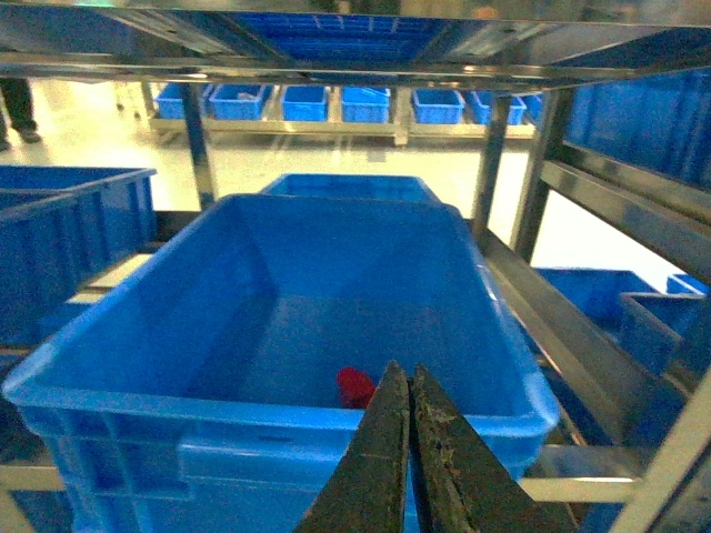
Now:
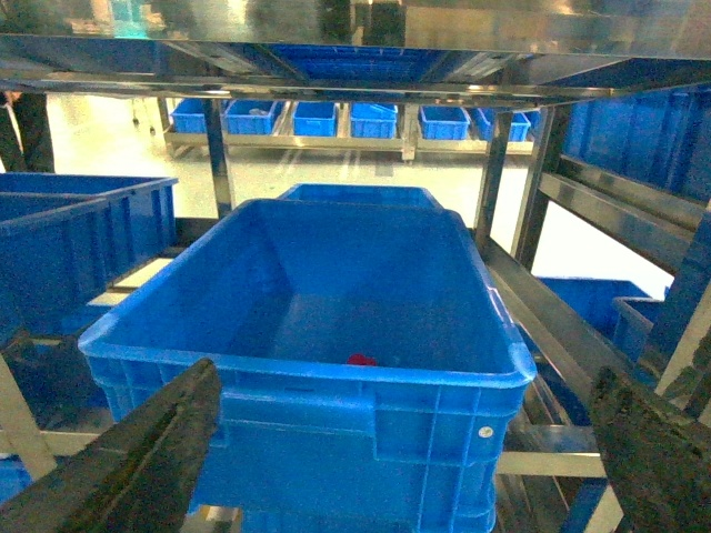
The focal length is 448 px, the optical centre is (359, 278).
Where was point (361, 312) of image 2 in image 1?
[352, 315]
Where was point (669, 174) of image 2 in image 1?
[684, 163]
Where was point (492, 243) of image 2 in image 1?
[490, 235]
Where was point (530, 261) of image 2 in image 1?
[530, 253]
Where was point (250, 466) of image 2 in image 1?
[220, 521]
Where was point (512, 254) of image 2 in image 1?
[511, 246]
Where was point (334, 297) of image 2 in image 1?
[324, 298]
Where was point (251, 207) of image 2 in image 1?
[230, 204]
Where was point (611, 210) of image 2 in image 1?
[617, 200]
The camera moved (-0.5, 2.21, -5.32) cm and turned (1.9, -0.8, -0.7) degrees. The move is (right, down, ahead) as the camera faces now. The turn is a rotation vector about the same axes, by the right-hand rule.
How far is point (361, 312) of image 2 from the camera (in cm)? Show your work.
In image 1: (352, 315)
Lens distortion: small
Corrected for the turn = (352, 315) rotated by (-1.9, 0.8, 0.7) degrees = (358, 330)
Shift in y = 330 − 312 = 18 px
Pixels from centre = 330 − 278 = 52 px
Depth = (focal length × move down − pixels from centre × move ahead) ÷ shift = (448 × 2.21 − 52 × (-5.32)) ÷ 18 = (990.08 − (-276.64)) ÷ 18 = 1266.72 ÷ 18 = 70.4 cm
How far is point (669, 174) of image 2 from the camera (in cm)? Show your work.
In image 1: (684, 163)
Lens distortion: small
Corrected for the turn = (684, 163) rotated by (-1.9, 0.8, 0.7) degrees = (692, 182)
Shift in x = 692 − 669 = 23 px
Pixels from centre = 692 − 359 = 333 px
Depth = (focal length × move right − pixels from centre × move ahead) ÷ shift = (448 × (-0.5) − 333 × (-5.32)) ÷ 23 = (-224 − (-1771.56)) ÷ 23 = 1547.56 ÷ 23 = 67.3 cm
